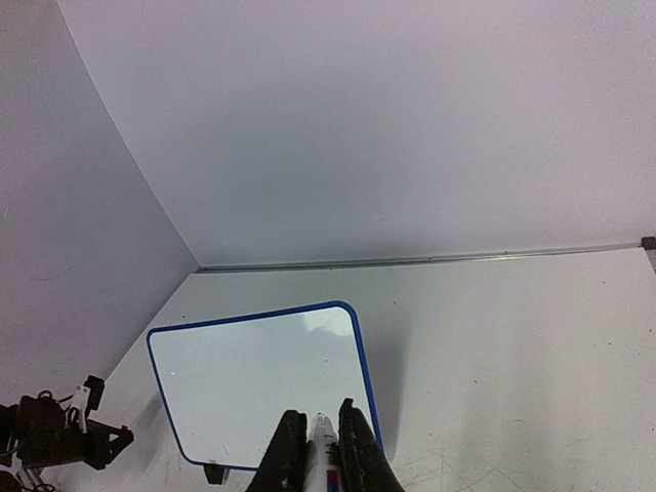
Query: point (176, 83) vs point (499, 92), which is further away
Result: Point (176, 83)
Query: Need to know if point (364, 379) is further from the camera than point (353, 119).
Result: Nope
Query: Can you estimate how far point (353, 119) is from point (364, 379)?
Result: 0.413 m
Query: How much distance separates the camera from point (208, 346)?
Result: 0.410 m
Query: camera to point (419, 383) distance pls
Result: 0.453 m
